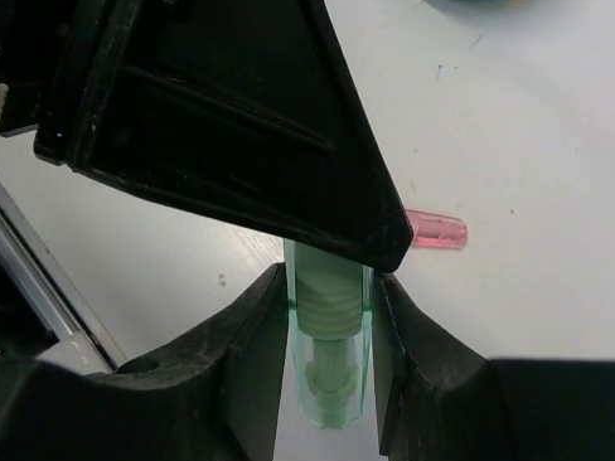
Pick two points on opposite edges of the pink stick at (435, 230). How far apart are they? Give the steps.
Actual span ≈ 2.4 cm
Edge pixels: (435, 247), (437, 214)
Span in pixels = √((437 - 435)² + (247 - 214)²) = 33 px
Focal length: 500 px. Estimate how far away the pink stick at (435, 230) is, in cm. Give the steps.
Distance = focal length × actual span / span in pixels = 500 × 2.4 / 33 = 36.4 cm
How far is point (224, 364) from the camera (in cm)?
7.7
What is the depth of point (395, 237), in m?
0.13
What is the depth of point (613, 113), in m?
0.41
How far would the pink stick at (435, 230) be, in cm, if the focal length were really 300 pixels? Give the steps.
Distance = focal length × actual span / span in pixels = 300 × 2.4 / 33 = 21.8 cm
